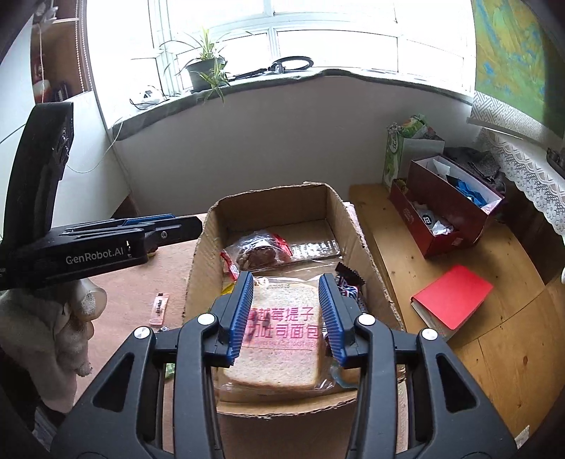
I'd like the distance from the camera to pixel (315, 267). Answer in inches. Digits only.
10.4
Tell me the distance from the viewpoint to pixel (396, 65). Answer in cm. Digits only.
108.0
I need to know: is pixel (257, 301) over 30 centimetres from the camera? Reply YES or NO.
NO.
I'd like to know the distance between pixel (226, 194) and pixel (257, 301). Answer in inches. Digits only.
28.3
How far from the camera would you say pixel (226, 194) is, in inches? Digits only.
33.6
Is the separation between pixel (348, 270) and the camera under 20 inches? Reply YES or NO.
YES.
